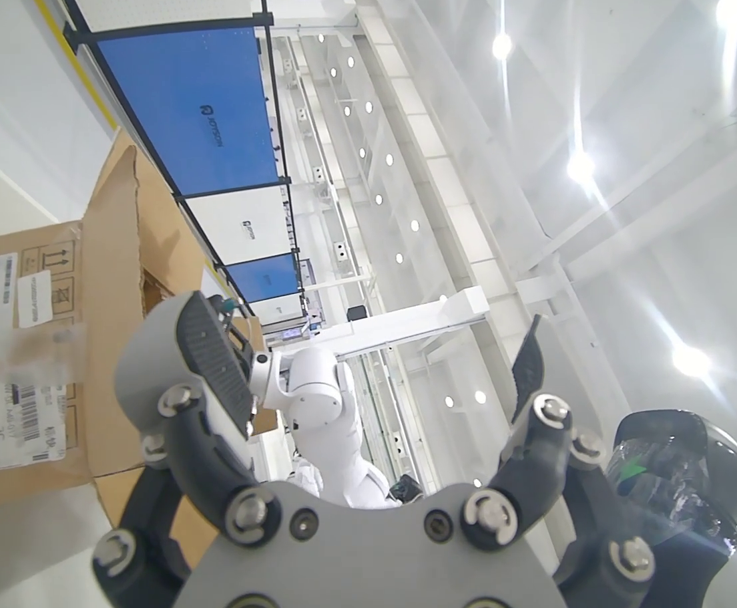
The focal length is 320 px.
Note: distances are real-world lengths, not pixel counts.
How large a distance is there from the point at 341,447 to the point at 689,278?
182.67 inches

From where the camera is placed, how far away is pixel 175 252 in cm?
47.1

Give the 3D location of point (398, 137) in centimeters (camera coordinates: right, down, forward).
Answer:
(65.3, -357.4, 676.5)

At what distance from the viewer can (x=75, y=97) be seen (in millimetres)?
1632

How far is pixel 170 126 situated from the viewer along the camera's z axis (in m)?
2.263

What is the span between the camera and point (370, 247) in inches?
304.01

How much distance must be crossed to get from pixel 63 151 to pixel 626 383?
6005 millimetres

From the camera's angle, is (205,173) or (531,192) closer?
(205,173)

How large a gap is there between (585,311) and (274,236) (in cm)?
437.5

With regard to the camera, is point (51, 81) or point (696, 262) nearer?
point (51, 81)

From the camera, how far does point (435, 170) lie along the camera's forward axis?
5.919 m

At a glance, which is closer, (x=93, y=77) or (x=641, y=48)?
(x=93, y=77)

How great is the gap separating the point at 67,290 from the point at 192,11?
7.614 feet

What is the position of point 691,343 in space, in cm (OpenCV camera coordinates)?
(371.6, 45.7, 343.3)

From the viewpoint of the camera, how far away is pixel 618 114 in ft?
11.740

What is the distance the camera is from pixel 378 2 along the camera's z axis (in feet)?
21.438

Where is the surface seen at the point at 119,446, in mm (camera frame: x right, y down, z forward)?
(-179, 103, 222)

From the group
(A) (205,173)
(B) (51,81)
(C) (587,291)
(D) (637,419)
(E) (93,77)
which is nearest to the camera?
(D) (637,419)

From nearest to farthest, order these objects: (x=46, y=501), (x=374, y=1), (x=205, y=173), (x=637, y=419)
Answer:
(x=46, y=501) < (x=637, y=419) < (x=205, y=173) < (x=374, y=1)

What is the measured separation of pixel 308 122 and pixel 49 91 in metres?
6.997

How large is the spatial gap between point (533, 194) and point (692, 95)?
216.0cm

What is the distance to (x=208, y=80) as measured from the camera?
2054 millimetres

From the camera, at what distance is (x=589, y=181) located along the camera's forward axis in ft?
13.249
